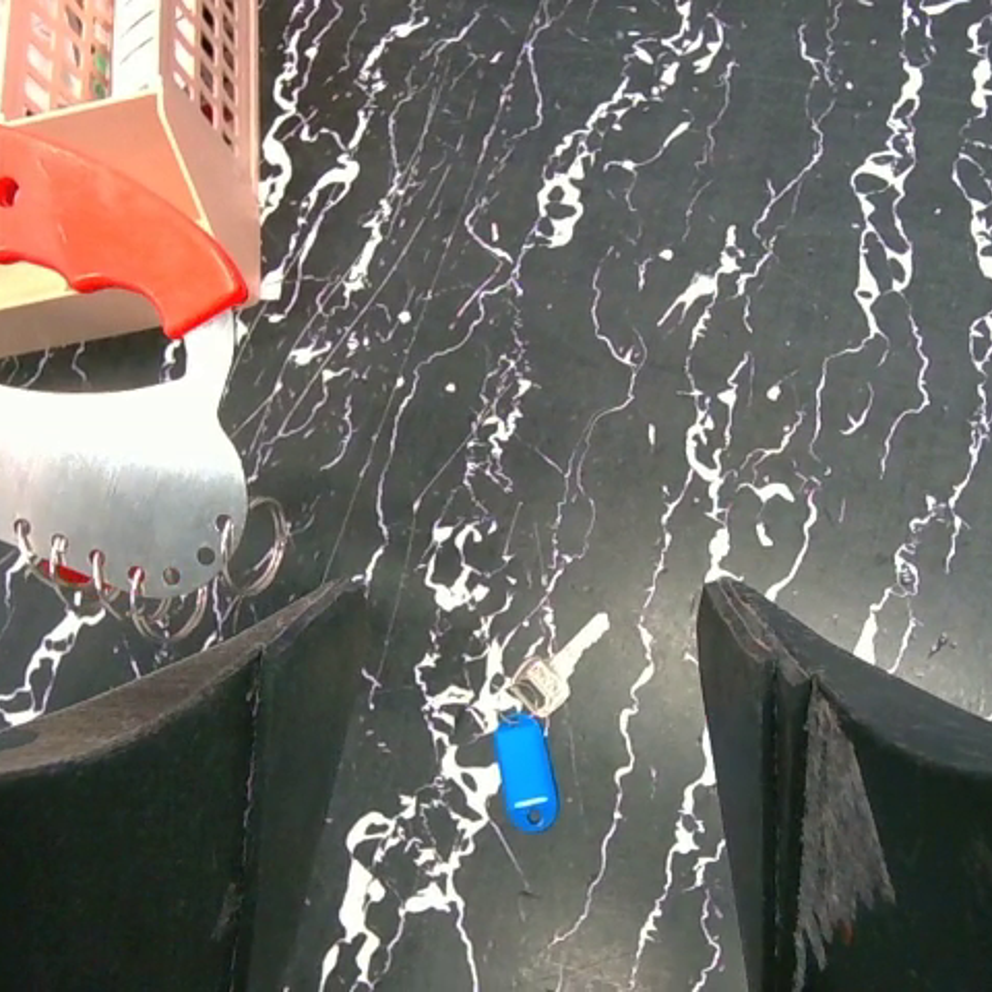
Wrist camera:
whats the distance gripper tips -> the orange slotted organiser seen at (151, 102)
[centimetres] 35.1 cm
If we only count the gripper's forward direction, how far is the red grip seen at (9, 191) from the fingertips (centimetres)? 8.7 cm
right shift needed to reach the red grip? nope
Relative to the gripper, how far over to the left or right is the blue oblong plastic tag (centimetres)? left by 1.4 cm
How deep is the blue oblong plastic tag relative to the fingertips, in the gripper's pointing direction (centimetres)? 6.1 cm
